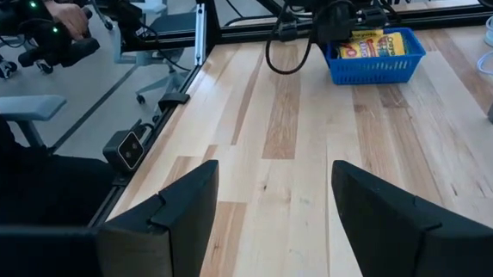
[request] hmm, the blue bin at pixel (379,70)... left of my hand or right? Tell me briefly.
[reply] Right.
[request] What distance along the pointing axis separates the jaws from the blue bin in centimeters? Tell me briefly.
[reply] Estimated 37.9 cm.
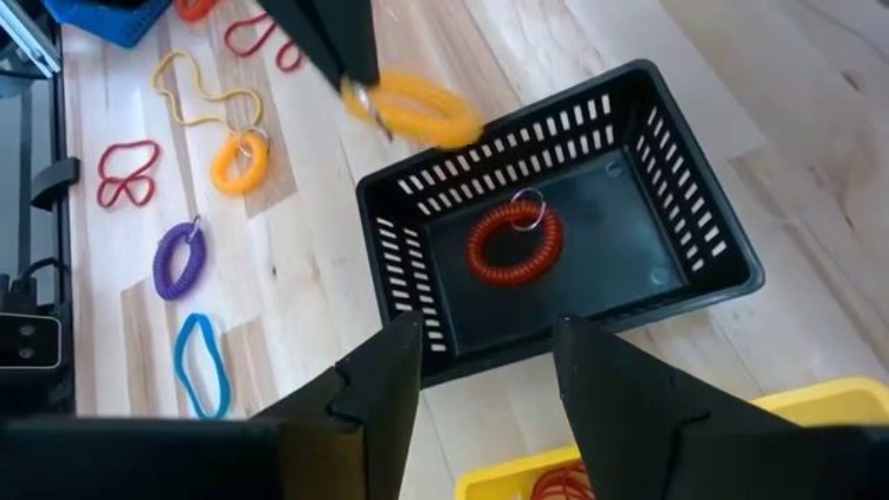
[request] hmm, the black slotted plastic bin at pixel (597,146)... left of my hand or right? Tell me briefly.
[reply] Right.
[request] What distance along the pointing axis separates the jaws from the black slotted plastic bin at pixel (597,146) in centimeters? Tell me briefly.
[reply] Estimated 15.4 cm.
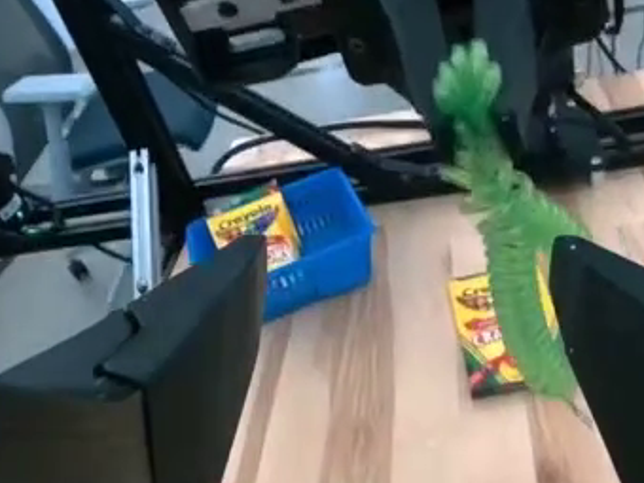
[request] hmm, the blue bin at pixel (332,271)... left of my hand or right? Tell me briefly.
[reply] Left.
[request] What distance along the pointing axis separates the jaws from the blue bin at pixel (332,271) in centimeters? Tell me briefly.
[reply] Estimated 34.5 cm.
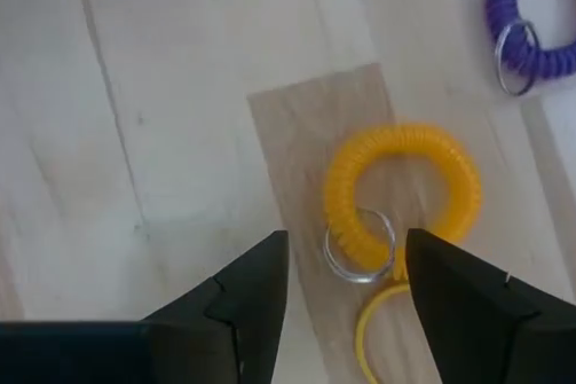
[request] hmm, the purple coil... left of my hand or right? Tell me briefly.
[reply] Right.
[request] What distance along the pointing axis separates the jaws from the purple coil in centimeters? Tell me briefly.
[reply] Estimated 3.3 cm.
